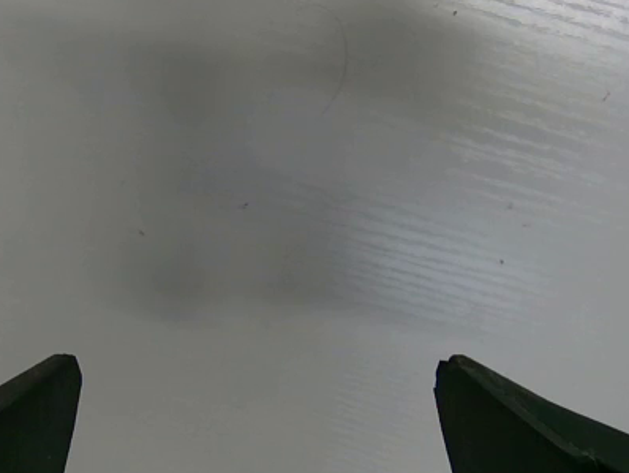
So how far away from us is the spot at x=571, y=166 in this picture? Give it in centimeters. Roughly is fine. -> Roughly 20 centimeters from the viewpoint.
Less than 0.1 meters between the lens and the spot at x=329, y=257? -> No.
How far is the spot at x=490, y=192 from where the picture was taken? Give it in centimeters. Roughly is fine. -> The camera is 21 centimeters from the spot at x=490, y=192.
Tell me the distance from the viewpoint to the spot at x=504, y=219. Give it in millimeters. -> Estimated at 211 millimeters.
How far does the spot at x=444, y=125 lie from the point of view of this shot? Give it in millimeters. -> Around 200 millimeters.
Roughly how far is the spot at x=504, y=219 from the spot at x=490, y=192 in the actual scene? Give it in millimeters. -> Best guess: 11 millimeters.
